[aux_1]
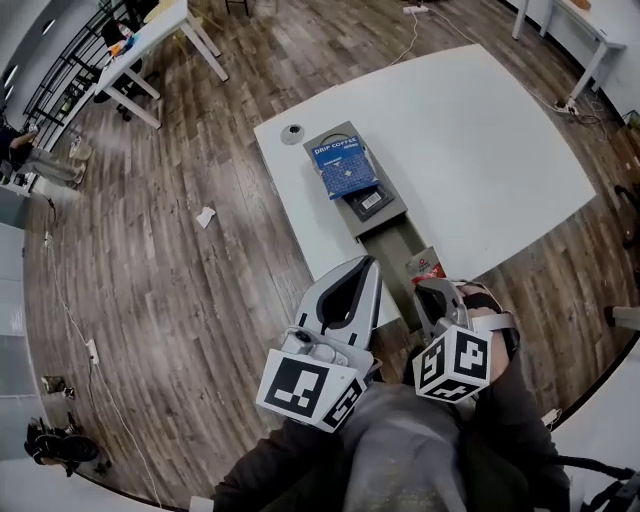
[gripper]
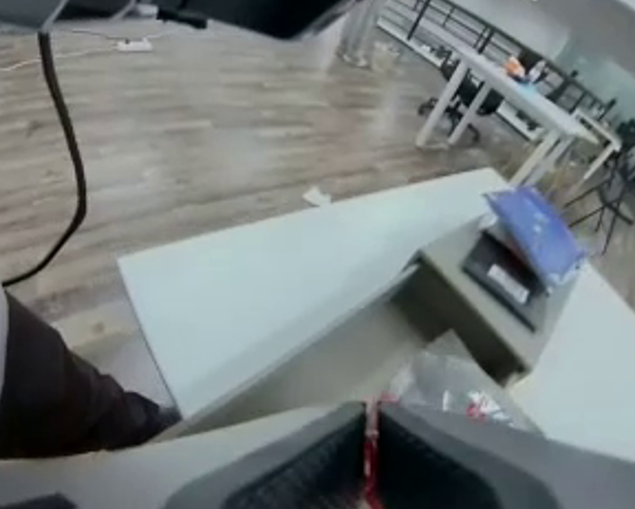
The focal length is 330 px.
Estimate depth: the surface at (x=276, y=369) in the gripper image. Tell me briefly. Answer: Estimated at 16.0 centimeters.
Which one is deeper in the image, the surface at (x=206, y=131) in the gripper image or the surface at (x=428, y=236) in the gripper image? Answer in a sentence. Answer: The surface at (x=206, y=131) in the gripper image, it's more distant.
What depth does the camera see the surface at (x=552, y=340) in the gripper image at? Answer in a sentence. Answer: It's roughly 30.5 centimeters from the lens.
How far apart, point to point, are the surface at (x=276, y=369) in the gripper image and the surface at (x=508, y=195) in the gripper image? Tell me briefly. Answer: Around 24.0 centimeters, point to point.
